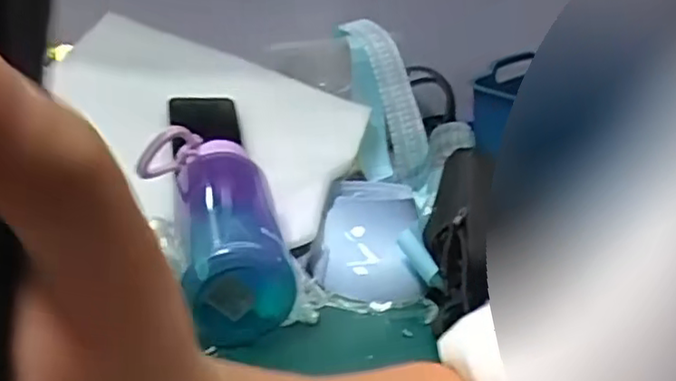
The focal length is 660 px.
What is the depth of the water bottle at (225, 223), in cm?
55.0
